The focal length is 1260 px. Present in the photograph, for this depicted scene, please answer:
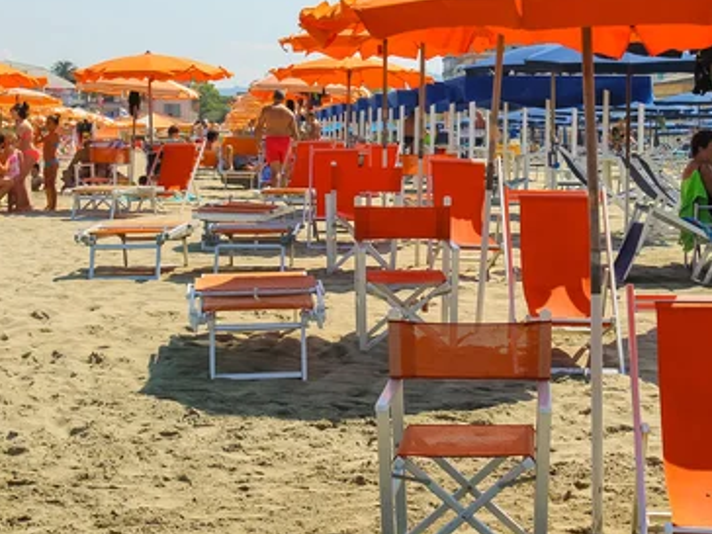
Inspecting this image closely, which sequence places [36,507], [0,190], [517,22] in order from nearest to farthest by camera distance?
[517,22], [36,507], [0,190]

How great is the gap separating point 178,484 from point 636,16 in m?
2.41

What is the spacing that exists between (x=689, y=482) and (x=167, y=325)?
442 cm

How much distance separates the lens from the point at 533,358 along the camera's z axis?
3779mm

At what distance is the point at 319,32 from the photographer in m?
5.59

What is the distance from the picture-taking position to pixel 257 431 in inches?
214

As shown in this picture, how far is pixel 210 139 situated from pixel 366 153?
1516cm

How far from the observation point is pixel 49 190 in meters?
16.5

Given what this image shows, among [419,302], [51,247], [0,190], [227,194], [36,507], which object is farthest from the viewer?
[227,194]

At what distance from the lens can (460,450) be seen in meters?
3.67

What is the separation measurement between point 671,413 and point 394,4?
61.3 inches

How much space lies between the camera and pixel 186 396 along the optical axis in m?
6.01

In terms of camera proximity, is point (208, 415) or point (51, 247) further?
point (51, 247)

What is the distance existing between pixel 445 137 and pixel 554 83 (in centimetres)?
2005

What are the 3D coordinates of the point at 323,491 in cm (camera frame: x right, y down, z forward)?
(-12, 82, 462)

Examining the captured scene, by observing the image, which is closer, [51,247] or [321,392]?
[321,392]

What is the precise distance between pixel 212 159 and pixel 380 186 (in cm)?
1923

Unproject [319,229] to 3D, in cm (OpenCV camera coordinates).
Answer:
(-40, -41, 1396)

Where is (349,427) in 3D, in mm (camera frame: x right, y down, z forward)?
(-30, 698, 5480)

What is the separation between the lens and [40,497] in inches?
180

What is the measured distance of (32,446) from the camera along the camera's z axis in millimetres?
5207

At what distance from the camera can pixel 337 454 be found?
200 inches

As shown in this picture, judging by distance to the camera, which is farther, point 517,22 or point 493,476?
point 493,476
